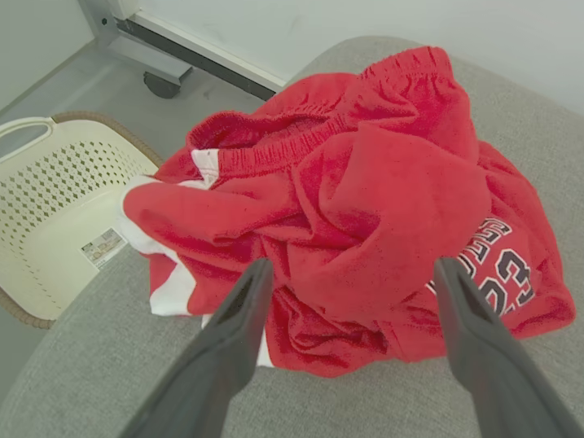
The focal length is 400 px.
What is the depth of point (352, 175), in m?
0.163
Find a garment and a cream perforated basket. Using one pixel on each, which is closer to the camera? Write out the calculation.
Garment: at (356, 177), depth ≈ 16.0 cm
Cream perforated basket: at (47, 201), depth ≈ 60.5 cm
Comparison: 16.0 < 60.5
Closer to the camera: garment
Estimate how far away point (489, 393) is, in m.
0.074
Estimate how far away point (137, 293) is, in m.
0.259
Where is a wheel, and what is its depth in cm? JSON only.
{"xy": [162, 87], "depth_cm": 75.1}
